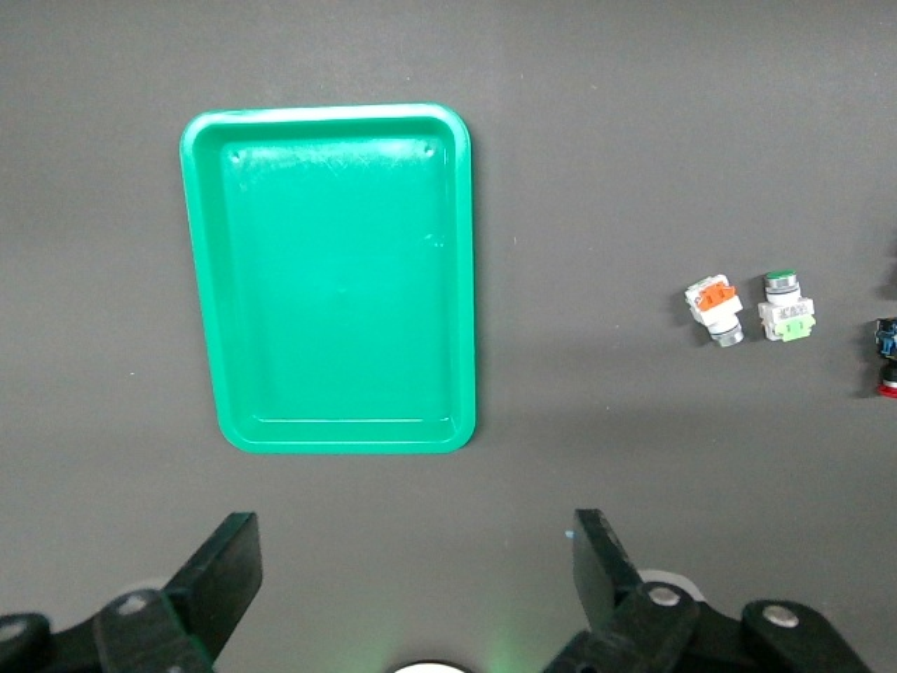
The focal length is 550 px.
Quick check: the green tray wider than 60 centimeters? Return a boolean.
false

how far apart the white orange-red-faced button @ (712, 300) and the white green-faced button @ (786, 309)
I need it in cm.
6.9 centimeters

